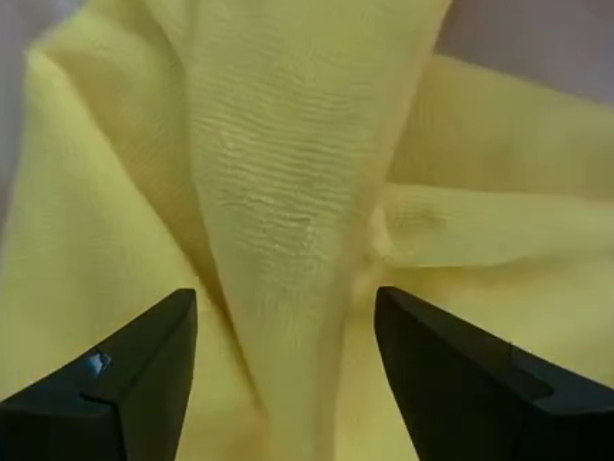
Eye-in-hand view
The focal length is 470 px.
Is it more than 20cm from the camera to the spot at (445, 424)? No.
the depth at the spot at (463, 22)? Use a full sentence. The spot at (463, 22) has a depth from the camera of 13.9cm.
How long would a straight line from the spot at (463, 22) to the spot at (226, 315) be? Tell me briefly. Straight-line distance, the spot at (463, 22) to the spot at (226, 315): 10.6cm.
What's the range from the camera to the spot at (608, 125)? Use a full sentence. The spot at (608, 125) lies at roughly 12.7cm from the camera.
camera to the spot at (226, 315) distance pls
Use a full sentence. The spot at (226, 315) lies at roughly 12.5cm from the camera.
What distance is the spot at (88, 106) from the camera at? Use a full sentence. In this image, the depth of the spot at (88, 106) is roughly 12.6cm.
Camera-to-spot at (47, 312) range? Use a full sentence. The camera sees the spot at (47, 312) at a depth of 12.3cm.
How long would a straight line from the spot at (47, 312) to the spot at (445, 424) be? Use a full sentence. Measured in 3D, the distance from the spot at (47, 312) to the spot at (445, 424) is 10.5cm.
